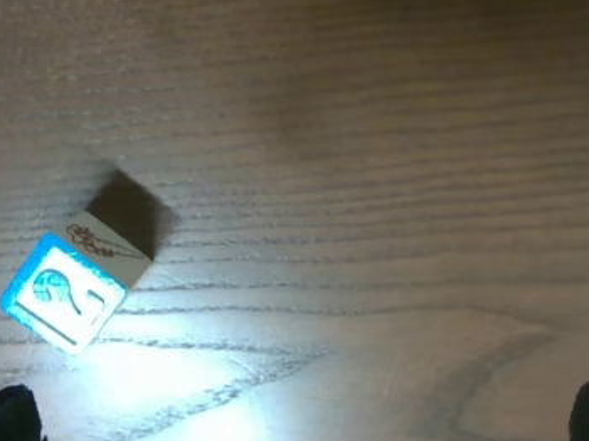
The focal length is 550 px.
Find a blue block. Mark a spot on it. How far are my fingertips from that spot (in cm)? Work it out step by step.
Where the fingertips would meet: pixel (296, 427), depth ≈ 9.5 cm
Blue block: pixel (61, 297), depth ≈ 16.0 cm
Forward = object depth - fingertip depth = 16.0 - 9.5 = 6.5 cm
Right of the fingertips ≈ -6.9 cm
Down from the fingertips ≈ -1.4 cm
Straight-line distance = sqrt(forward^2 + right^2 + down^2) = sqrt(6.5^2 + (-6.9)^2 + (-1.4)^2) = 9.6 cm
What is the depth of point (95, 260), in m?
0.161
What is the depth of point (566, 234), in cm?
19.0
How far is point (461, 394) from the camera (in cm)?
20.3
